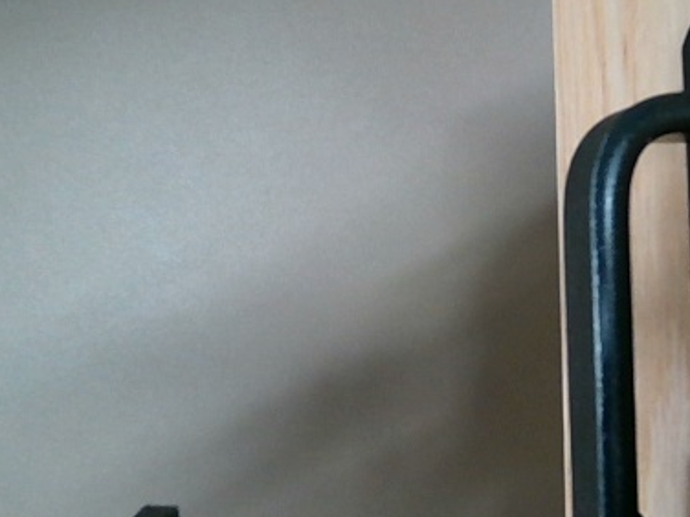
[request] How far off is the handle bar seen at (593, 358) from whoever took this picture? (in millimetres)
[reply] About 108mm from the camera.
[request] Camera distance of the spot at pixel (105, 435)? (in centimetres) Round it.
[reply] Roughly 34cm.
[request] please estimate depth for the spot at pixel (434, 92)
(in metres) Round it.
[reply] About 0.36m.
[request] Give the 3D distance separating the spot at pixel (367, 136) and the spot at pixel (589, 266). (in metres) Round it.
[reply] Somewhere around 0.26m.
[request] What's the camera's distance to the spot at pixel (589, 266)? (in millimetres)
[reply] Maybe 109mm.
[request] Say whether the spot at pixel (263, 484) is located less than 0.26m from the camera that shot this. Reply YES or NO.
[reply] NO.
